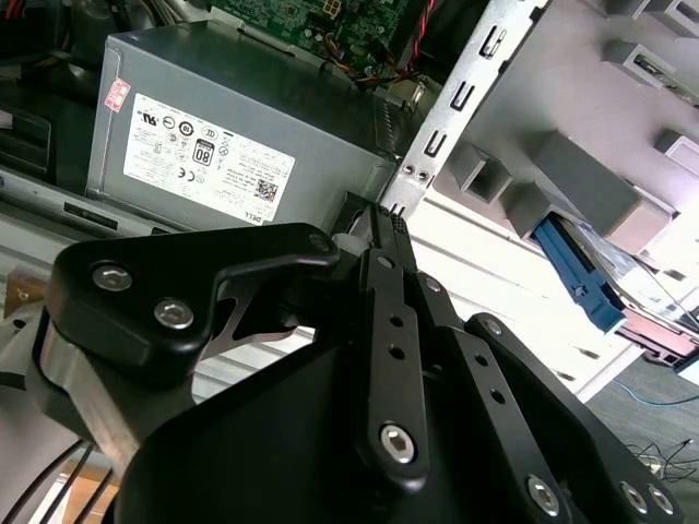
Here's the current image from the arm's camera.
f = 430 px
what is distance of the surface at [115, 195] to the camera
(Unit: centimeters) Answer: The surface at [115, 195] sits about 22.1 centimeters away.
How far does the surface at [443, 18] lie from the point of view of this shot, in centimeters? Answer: Close to 17.6 centimeters.
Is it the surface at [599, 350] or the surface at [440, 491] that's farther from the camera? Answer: Looks like the surface at [599, 350].
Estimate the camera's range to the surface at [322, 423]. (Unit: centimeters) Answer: Its depth is about 7.1 centimeters.
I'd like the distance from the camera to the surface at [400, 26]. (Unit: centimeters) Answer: I'd say 24.5 centimeters.
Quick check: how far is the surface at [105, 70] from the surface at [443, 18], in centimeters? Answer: They're about 14.8 centimeters apart.
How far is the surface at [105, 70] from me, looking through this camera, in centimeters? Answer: Depth: 18.9 centimeters.
